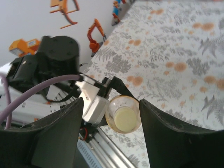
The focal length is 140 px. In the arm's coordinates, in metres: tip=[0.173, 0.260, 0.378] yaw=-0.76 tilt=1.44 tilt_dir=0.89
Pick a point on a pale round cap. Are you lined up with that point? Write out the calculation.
Pale round cap: pixel (123, 119)
Where the gripper would land if lowered vertically: (127, 112)
Gap right in the image ≈ -0.008 m
Gap up in the image ≈ -0.009 m
Image right, in the arm's axes = (cos(yaw), sin(yaw)) = (cos(-0.76), sin(-0.76)) = (0.725, -0.689)
Image up, in the arm's axes = (-sin(yaw), cos(yaw)) = (0.689, 0.725)
Move = gap right * image right + gap up * image up = -0.008 * (0.725, -0.689) + (-0.009) * (0.689, 0.725) = (-0.012, -0.001) m
Goal = tip + move = (0.173, 0.260) + (-0.012, -0.001) = (0.161, 0.259) m
Distance to move = sqrt((-0.012)^2 + (-0.001)^2) = 0.012 m
Lined up (within 0.02 m)? 0.012 < 0.02, so yes
